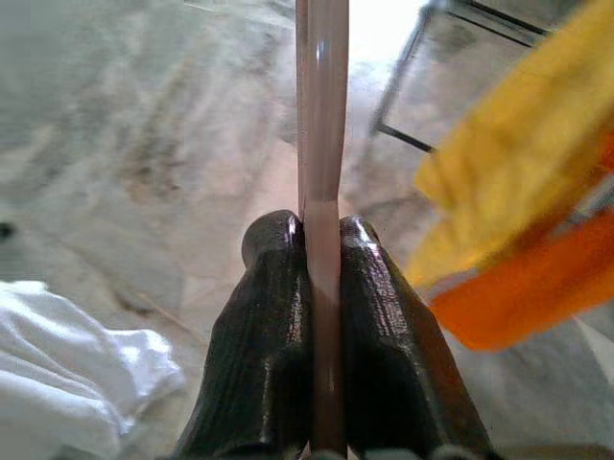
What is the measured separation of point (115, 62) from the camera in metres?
1.016

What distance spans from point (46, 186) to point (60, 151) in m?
0.090

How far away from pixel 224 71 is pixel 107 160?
1.309 ft

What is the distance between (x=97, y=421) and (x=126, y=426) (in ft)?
0.171

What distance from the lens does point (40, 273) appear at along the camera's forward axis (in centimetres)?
73.7

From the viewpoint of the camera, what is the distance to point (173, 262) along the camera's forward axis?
77.8 centimetres

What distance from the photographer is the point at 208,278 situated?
770 mm

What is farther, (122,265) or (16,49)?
(16,49)

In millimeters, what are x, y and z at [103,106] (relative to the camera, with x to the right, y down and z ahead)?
(-496, -288, 940)

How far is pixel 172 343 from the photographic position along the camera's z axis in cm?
69.7

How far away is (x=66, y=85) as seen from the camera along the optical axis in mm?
955

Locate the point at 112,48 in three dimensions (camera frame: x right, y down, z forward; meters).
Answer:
(-0.524, -0.476, 1.041)

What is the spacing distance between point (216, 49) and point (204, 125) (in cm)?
29.3

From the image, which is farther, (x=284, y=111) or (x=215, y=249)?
(x=284, y=111)

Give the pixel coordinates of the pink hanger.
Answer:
[321, 115]

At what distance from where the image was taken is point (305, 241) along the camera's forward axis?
74 millimetres

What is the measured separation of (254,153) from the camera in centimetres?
93.5

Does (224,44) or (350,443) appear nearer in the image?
(350,443)
